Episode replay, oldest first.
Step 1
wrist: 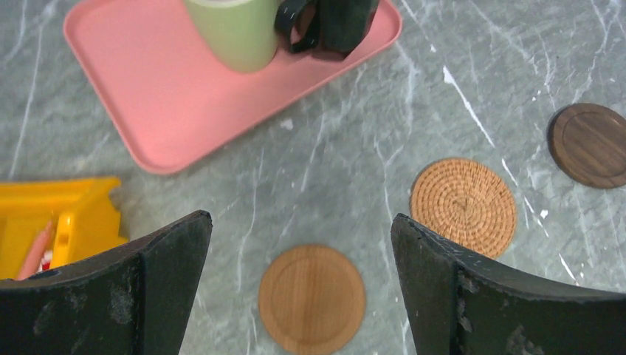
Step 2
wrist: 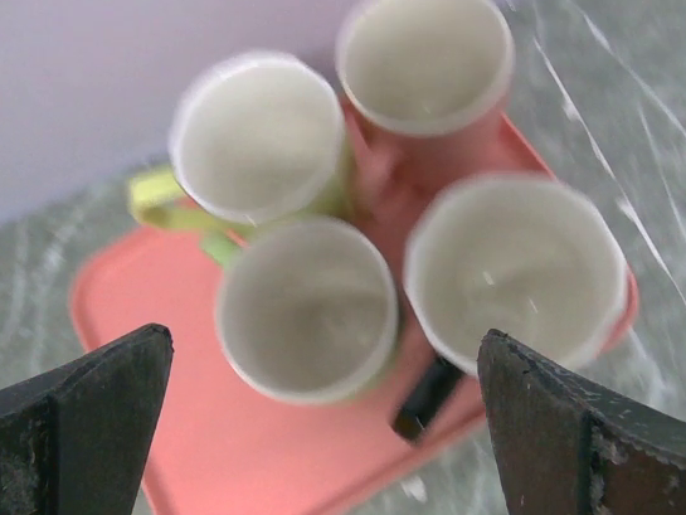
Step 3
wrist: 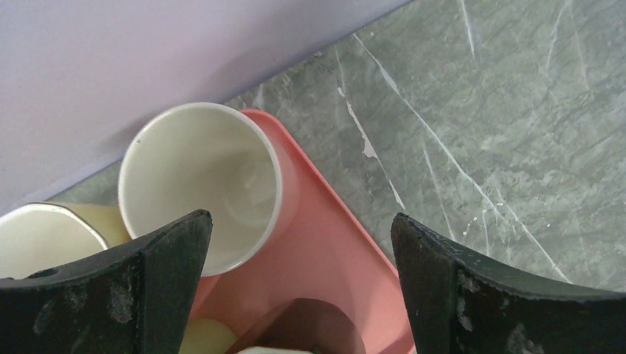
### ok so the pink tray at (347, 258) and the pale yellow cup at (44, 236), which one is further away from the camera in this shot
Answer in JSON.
{"result": "pink tray"}

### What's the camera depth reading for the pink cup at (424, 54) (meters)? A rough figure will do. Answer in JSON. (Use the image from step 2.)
{"result_m": 0.28}

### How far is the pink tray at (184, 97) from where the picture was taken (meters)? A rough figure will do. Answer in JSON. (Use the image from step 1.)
{"result_m": 0.32}

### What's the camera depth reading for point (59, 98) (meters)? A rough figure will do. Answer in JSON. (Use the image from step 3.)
{"result_m": 0.19}

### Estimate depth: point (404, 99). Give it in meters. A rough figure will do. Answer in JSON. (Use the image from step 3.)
{"result_m": 0.25}

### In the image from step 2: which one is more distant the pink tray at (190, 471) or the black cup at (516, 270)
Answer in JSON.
{"result": "pink tray"}

